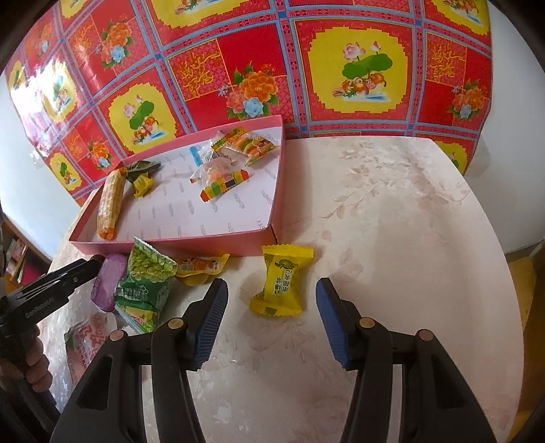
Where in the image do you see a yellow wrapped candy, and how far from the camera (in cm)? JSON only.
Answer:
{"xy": [280, 280], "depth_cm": 11.8}

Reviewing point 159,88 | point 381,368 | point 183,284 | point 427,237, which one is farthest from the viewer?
point 159,88

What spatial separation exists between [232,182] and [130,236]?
13.1 cm

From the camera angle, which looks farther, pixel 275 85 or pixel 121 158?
pixel 121 158

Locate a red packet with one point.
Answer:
(85,340)

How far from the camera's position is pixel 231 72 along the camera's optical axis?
0.183 metres

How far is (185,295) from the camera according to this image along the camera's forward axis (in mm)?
142

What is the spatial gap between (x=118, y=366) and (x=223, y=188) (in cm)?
17.4

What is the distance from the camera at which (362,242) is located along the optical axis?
0.137 metres

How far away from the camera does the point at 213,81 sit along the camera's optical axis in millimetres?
191

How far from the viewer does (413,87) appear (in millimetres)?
162

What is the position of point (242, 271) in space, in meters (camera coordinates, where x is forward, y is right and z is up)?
(0.145, -0.022, -0.030)

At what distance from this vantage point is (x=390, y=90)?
6.88 inches

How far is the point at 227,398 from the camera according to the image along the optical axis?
0.093 meters

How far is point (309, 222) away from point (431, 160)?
165 mm

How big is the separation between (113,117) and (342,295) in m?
0.363

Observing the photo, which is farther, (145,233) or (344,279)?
(145,233)

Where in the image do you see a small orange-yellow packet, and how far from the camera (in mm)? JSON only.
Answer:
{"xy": [201, 266], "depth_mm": 136}

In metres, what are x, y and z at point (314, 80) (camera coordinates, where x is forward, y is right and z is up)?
(0.184, 0.045, 0.162)

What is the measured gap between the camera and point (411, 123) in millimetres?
204
